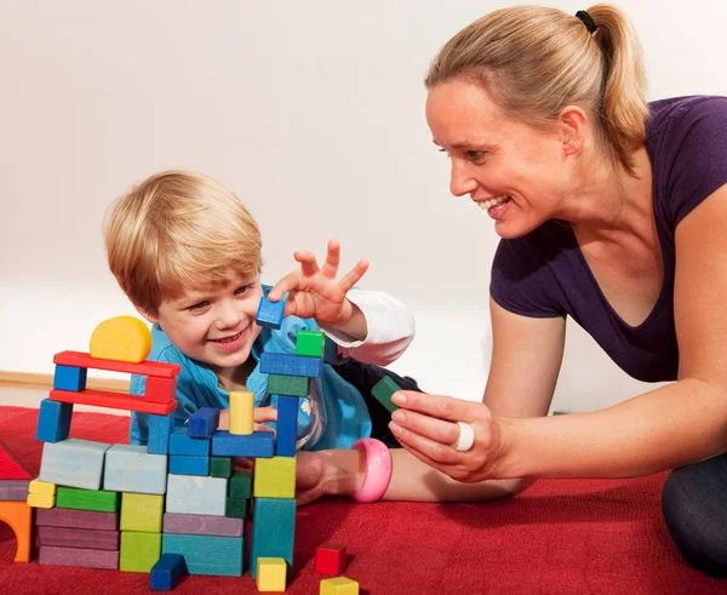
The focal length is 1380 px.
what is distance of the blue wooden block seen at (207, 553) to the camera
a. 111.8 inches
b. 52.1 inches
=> b
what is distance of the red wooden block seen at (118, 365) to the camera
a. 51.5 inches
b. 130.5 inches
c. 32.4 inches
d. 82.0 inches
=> a
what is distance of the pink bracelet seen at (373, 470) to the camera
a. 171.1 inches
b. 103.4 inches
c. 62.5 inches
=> c
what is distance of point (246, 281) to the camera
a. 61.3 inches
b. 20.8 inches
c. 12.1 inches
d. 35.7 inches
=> a
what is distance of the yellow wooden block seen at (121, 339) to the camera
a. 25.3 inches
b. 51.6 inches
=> b
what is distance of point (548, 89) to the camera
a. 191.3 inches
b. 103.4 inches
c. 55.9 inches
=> c
